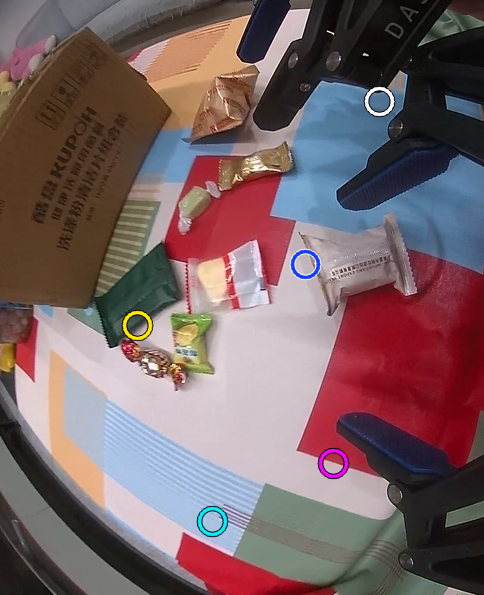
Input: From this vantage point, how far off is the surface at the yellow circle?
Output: About 0.215 meters.
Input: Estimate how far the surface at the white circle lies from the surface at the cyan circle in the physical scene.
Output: About 0.393 meters.
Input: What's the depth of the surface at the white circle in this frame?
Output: About 0.162 meters.
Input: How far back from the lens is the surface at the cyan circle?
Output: About 0.182 meters.
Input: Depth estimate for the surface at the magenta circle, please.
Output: About 0.153 meters.
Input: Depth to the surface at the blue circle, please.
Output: About 0.175 meters.
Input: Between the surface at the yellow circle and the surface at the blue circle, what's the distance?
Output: About 0.142 meters.
